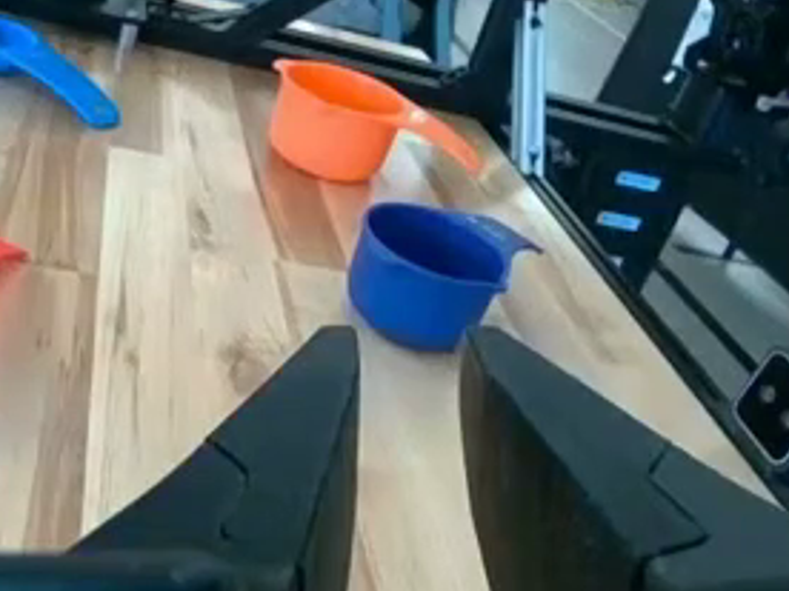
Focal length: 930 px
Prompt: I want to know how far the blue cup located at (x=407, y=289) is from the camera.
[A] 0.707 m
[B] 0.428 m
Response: [B]

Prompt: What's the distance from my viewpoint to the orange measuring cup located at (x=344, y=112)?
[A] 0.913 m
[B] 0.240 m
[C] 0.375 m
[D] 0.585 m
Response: [D]

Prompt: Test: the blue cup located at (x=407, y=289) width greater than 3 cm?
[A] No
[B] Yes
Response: [B]

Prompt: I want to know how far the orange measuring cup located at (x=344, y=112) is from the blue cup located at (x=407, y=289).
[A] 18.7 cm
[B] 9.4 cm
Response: [A]

